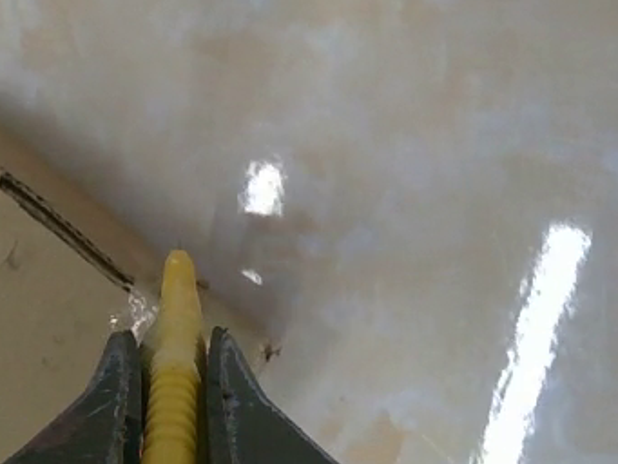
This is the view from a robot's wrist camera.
(1) From this vantage point, how far off is the surface at (x=526, y=450)? (in metres) Roughly is fine. Leave out the unit.
Solution: 0.23
(2) how far is the surface at (x=430, y=53) from the surface at (x=517, y=299) in real life
(in metres) Roughly is fine. Leave out the unit.
Solution: 0.08
(3) In three-dimensional space, how far apart are the surface at (x=526, y=450) and the surface at (x=147, y=265)? (in metres) Roughly is fine. Leave out the unit.
Solution: 0.13
(4) distance from the surface at (x=377, y=136) to the surface at (x=287, y=162)? (in metres) Roughly is fine. Leave out the unit.
Solution: 0.03
(5) What's the distance from my viewpoint to the surface at (x=430, y=53)? (in metres) Roughly is fine. Leave out the unit.
Solution: 0.21
(6) Looking at this photo, what's the depth of the surface at (x=345, y=439)? (in metres) Roughly is fine. Leave out the unit.
Solution: 0.23
